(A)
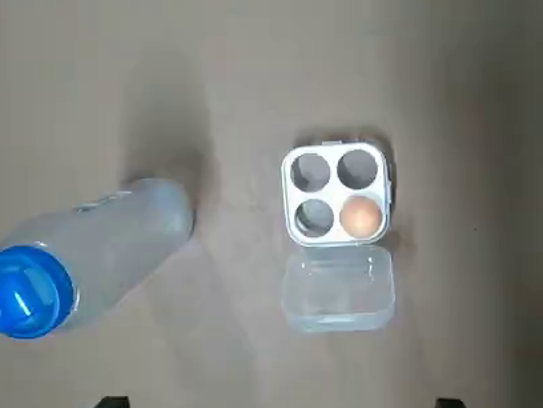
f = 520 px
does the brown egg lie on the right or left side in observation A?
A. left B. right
B. right
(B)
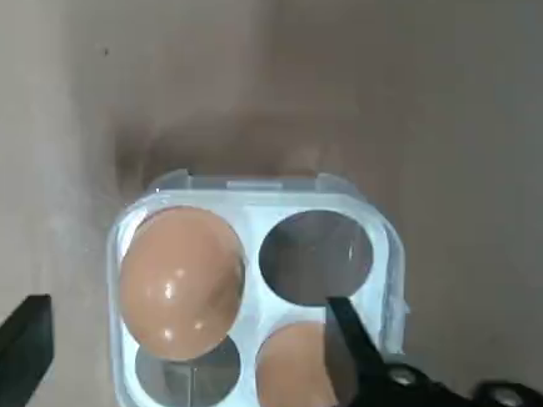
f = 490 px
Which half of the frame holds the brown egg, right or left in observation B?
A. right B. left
B. left
